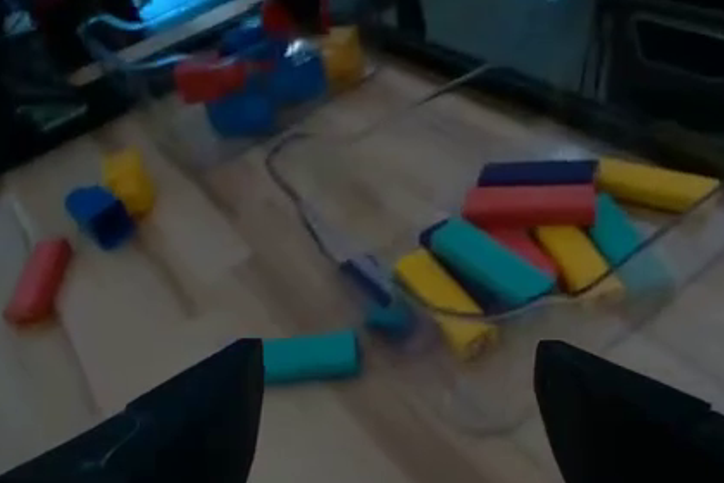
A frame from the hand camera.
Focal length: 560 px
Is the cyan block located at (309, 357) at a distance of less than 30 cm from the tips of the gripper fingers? Yes.
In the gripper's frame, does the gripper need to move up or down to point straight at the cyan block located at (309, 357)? Down.
